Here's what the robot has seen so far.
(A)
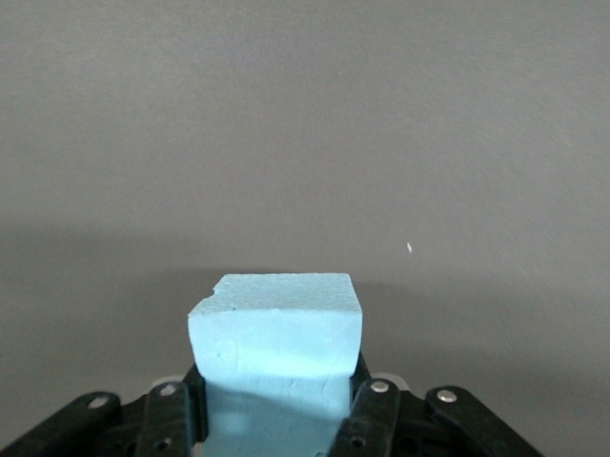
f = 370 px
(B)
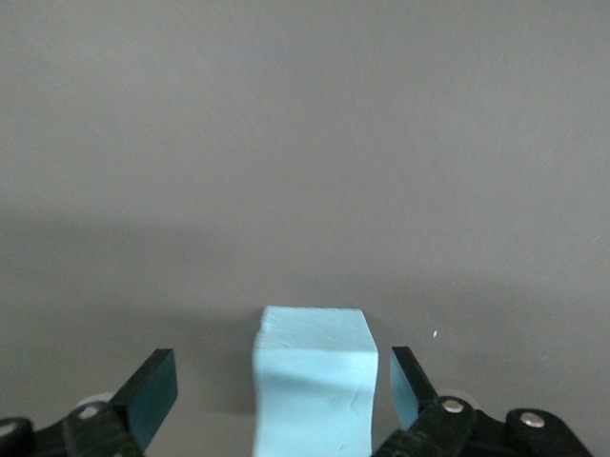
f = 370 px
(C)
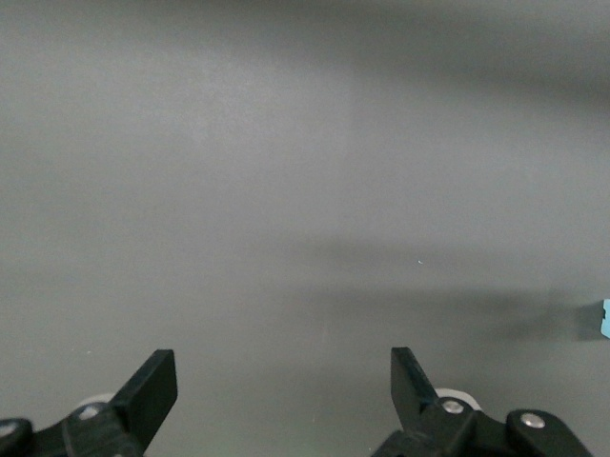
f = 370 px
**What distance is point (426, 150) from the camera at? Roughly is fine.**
54 centimetres

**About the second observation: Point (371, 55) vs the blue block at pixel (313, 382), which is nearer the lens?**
The blue block at pixel (313, 382)

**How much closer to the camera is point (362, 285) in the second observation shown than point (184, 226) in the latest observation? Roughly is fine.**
32 centimetres

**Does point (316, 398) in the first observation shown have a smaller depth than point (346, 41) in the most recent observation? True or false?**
True

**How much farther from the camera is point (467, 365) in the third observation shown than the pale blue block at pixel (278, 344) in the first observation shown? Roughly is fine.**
49 centimetres

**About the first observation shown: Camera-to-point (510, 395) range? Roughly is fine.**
26 centimetres

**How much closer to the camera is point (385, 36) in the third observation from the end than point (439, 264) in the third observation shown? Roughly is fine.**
36 centimetres

